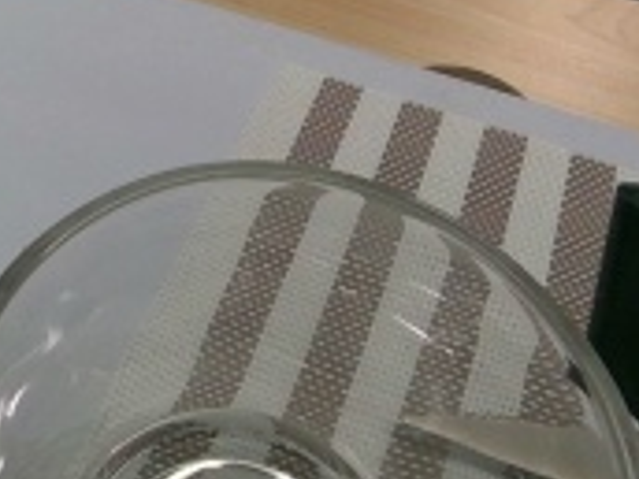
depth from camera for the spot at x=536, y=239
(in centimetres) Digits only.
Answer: 21.3
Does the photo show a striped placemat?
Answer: Yes.
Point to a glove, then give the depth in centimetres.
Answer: Not in frame.
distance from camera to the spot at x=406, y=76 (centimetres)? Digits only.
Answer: 23.8
